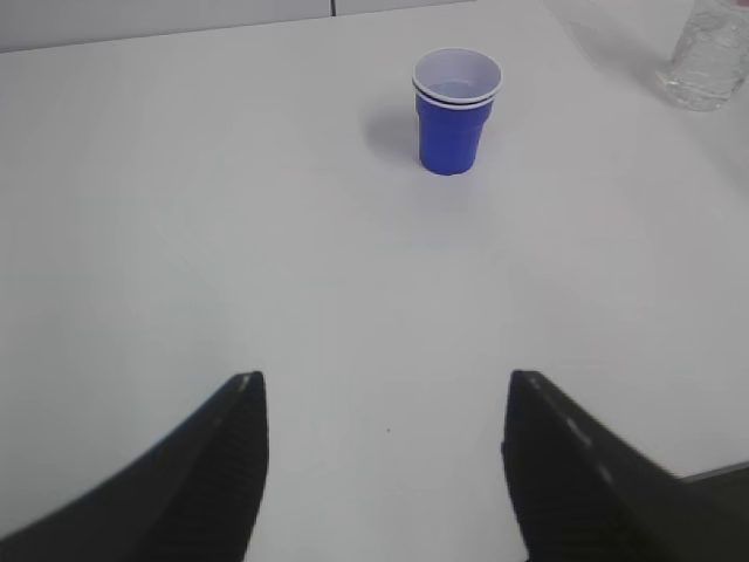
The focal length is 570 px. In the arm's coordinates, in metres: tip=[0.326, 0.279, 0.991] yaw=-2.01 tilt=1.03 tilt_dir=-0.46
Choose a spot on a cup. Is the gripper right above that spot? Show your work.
Cup: pixel (455, 111)
Where the gripper would land: below the picture
Gap right in the picture ≈ 0.063 m
Gap up in the picture ≈ 0.311 m
Picture right, in the arm's axes = (cos(yaw), sin(yaw)) = (cos(-2.01), sin(-2.01)) = (-0.425, -0.905)
Picture up, in the arm's axes = (-sin(yaw), cos(yaw)) = (0.905, -0.425)
Move = gap right × picture right + gap up × picture up = 0.063 × (-0.425, -0.905) + 0.311 × (0.905, -0.425) = (0.255, -0.189) m
New position = tip + move = (0.326, 0.279) + (0.255, -0.189) = (0.581, 0.090) m
Distance to move = √(0.255² + (-0.189)²) = 0.317 m
Lined up (within 0.02 m)? 0.317 ≥ 0.02, so no
